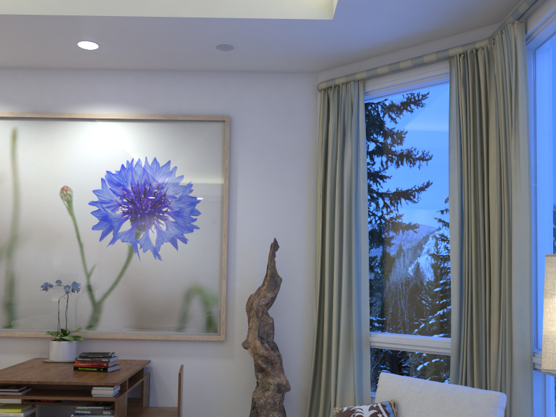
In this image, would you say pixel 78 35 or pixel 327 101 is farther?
pixel 327 101

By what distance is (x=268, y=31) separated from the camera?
3.51 meters

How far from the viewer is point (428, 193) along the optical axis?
362 cm

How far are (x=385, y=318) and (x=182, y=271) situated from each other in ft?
4.32

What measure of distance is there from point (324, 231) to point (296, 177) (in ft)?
1.33

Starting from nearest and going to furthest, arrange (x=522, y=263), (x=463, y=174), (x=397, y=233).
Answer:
(x=522, y=263), (x=463, y=174), (x=397, y=233)

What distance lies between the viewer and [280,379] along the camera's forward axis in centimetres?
366

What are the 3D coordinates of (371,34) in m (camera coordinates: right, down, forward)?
(0.52, -0.96, 3.54)

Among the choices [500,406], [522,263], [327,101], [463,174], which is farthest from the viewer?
[327,101]

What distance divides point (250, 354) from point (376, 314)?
0.85 meters

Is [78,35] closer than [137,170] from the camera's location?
Yes

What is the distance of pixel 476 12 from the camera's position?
3.25m

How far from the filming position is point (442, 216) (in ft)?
11.6

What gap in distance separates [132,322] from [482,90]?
8.18 feet

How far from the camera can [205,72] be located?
13.6 feet

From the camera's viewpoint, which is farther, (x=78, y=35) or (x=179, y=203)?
(x=179, y=203)

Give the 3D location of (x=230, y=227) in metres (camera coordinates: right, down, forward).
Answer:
(-0.31, 0.12, 4.04)

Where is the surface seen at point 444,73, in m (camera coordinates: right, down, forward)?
(0.93, -0.75, 3.56)

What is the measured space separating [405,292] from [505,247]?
2.52 feet

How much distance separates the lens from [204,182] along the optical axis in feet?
13.3

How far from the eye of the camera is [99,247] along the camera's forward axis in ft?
13.1

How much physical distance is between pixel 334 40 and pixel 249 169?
975 millimetres

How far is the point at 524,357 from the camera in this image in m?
2.83
